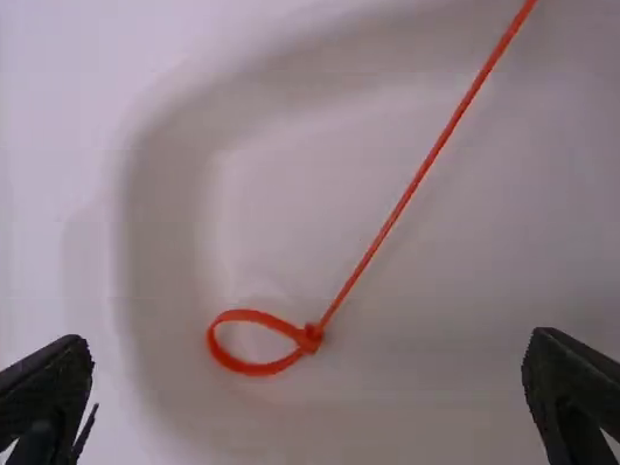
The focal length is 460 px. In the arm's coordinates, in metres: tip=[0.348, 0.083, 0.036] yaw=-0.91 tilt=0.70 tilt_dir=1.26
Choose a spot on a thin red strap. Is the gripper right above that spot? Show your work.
Thin red strap: pixel (308, 337)
Spot straight below the gripper: (398, 310)
Gap right in the image ≈ -0.034 m
Gap up in the image ≈ -0.011 m
Image right, in the arm's axes = (cos(yaw), sin(yaw)) = (cos(-0.91), sin(-0.91)) = (0.614, -0.790)
Image up, in the arm's axes = (-sin(yaw), cos(yaw)) = (0.790, 0.614)
Move = gap right × image right + gap up × image up = -0.034 × (0.614, -0.790) + (-0.011) × (0.790, 0.614) = (-0.030, 0.020) m
Goal = tip + move = (0.348, 0.083) + (-0.030, 0.020) = (0.318, 0.103) m
Distance to move = √((-0.030)² + 0.020²) = 0.036 m
Lined up (within 0.02 m)? 0.036 ≥ 0.02, so no
